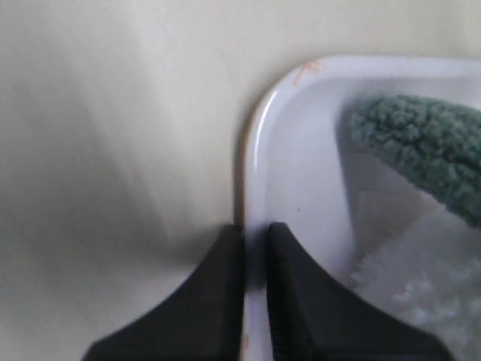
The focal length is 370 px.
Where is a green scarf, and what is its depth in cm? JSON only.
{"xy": [432, 154], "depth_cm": 10.3}
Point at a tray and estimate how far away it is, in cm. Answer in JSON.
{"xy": [301, 150], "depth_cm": 12.5}
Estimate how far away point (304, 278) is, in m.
0.081
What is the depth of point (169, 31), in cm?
10.7
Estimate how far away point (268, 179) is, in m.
0.124
